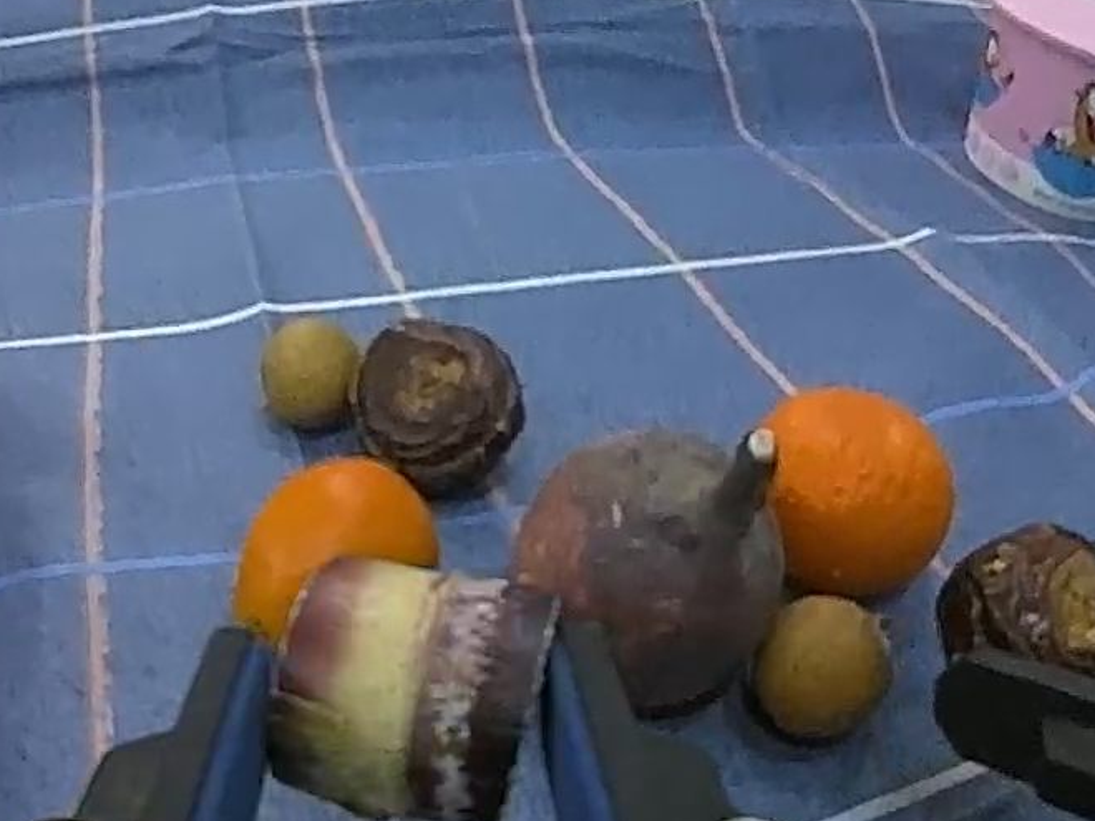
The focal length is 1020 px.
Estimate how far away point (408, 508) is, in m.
0.183
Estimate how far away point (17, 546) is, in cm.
20.3
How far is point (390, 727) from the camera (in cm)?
11.0
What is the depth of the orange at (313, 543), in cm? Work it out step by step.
Physical size ≈ 3.6 cm
Edge pixels: (236, 581), (418, 493)
Size in the image = √((418 − 236)² + (581 − 493)²) = 202 px
Distance from the camera = focal length × physical size / size in the image = 1020 × 3.6 / 202 = 18.2 cm
